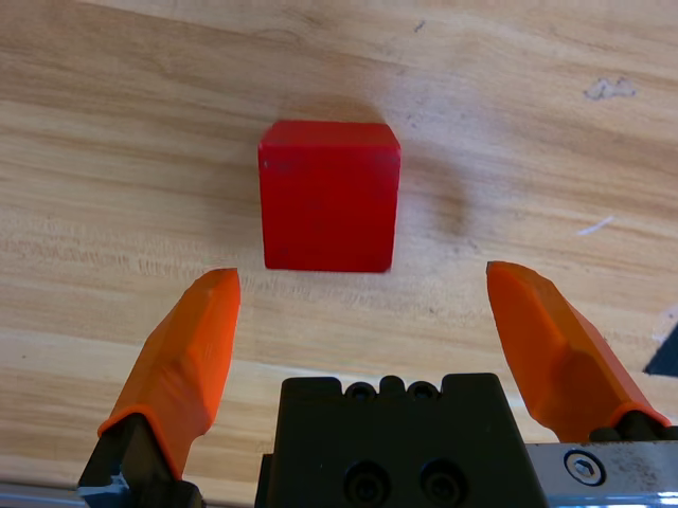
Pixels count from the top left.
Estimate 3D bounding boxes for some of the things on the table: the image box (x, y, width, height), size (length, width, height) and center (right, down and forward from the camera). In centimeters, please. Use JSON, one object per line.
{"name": "red cube", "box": [258, 121, 142, 151], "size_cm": [4.1, 3.9, 4.1], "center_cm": [-0.3, -2.2, 14.0]}

